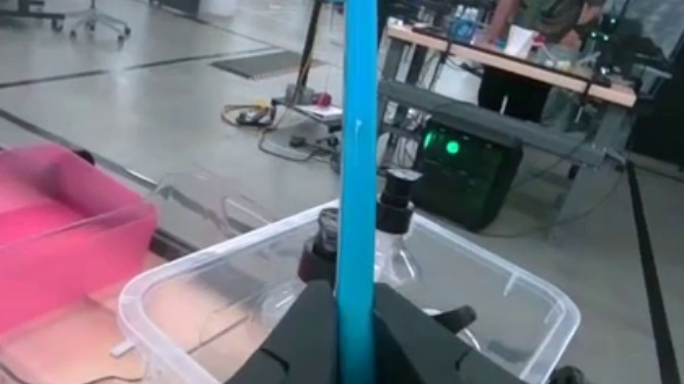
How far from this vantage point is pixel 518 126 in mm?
2952

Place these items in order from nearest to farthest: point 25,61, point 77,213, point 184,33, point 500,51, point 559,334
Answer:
point 559,334, point 77,213, point 500,51, point 25,61, point 184,33

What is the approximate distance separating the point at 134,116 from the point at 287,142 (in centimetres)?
100.4

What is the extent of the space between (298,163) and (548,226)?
5.091ft

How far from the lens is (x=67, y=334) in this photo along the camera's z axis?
41.7 cm

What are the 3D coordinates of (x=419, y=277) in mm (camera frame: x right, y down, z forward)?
(54, 61, 377)

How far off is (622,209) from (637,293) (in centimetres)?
125.2

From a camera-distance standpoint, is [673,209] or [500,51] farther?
[673,209]

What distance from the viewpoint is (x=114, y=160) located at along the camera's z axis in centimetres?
272.2

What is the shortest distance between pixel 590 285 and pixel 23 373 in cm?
281.4

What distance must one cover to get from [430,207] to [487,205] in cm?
31.7

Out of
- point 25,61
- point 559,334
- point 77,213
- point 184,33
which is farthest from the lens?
point 184,33

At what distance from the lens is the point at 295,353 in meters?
0.072

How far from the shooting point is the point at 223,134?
339.8cm

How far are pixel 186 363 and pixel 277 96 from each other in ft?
13.736

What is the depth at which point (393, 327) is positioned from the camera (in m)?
0.082

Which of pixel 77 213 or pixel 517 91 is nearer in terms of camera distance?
pixel 77 213

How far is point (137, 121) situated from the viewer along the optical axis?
325.0 centimetres

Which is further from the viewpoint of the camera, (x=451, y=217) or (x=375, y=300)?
(x=451, y=217)

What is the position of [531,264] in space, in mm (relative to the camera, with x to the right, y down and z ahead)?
(970, 377, 2798)

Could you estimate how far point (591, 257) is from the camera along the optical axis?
3.042 meters

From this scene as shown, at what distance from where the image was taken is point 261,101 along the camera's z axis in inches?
164.83

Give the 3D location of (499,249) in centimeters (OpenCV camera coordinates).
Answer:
(82.5, 31.0, 287.1)
